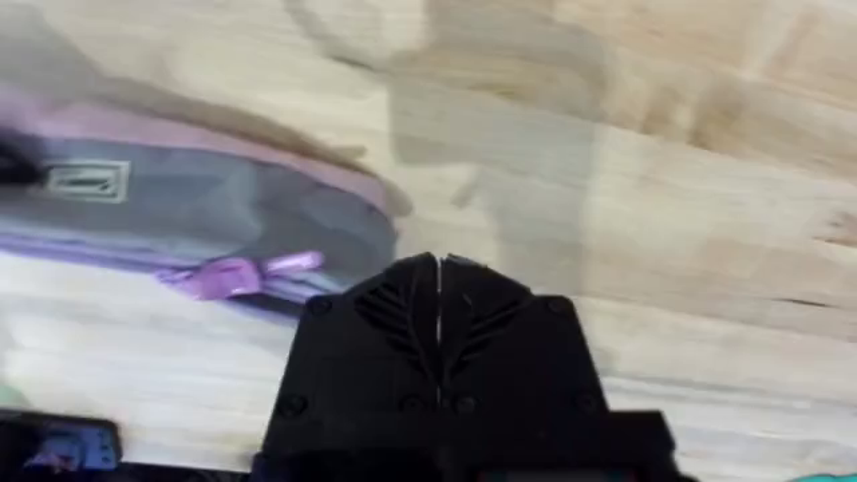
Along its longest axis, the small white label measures 4.1cm.
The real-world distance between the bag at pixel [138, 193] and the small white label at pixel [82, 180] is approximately 3.0cm.
